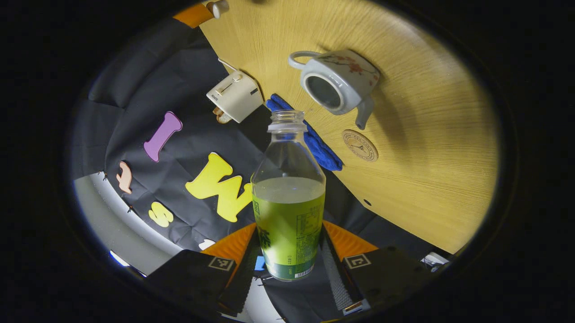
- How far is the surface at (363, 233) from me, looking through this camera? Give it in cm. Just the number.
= 68.9
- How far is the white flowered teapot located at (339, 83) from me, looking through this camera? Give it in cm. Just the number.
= 10.4
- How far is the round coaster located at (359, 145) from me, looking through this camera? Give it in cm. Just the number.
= 30.1
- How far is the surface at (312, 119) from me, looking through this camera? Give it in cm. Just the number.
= 38.0
